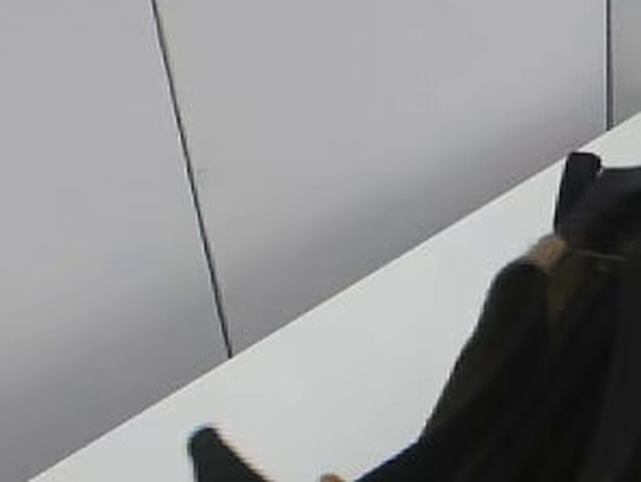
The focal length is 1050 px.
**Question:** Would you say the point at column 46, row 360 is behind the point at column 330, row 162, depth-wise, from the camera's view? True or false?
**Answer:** False

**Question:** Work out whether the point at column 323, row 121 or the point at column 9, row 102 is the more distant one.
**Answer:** The point at column 323, row 121

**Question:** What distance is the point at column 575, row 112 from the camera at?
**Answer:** 94.1 cm

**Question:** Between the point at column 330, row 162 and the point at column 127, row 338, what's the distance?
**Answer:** 19.9 cm

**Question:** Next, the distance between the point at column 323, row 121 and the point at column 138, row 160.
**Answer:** 15.3 cm

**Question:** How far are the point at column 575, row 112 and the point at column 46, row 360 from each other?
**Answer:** 51.3 cm

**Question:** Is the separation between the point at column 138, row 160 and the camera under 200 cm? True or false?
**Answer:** True

